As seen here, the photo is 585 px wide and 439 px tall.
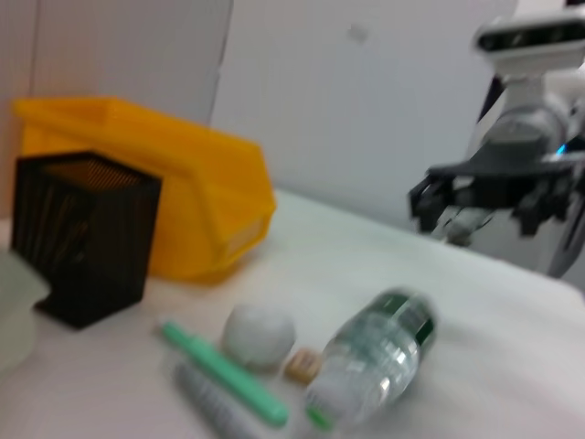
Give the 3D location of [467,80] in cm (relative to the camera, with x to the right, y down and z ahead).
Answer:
(26.0, -20.3, 80.6)

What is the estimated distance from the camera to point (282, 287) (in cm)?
55.3

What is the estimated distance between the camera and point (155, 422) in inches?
13.12

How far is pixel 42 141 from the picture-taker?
504 millimetres

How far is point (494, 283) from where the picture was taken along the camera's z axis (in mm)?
720

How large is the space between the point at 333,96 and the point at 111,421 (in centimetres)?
63.5

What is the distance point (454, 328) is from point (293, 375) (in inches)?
8.95

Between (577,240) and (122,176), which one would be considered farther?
(577,240)

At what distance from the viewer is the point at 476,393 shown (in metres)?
0.456

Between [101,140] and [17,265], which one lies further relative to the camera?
[101,140]

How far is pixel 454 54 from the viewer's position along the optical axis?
2.623 feet

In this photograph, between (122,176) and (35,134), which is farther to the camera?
(35,134)

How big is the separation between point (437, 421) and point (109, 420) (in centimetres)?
22.8

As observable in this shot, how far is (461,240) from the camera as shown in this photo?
87.87 inches

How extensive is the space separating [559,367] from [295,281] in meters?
0.267

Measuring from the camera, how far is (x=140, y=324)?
1.411 ft

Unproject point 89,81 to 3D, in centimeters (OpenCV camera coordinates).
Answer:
(-20.9, -14.9, 59.5)
